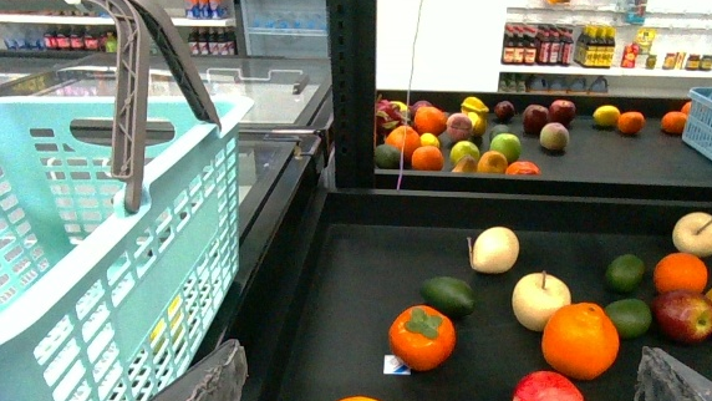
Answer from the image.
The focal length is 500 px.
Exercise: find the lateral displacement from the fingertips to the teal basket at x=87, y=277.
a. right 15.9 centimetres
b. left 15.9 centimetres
b
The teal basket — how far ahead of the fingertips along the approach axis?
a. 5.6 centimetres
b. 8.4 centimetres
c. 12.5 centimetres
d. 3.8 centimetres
c
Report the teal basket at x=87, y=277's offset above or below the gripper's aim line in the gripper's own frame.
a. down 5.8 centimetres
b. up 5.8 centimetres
a
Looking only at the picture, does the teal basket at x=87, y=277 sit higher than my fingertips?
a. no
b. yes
b
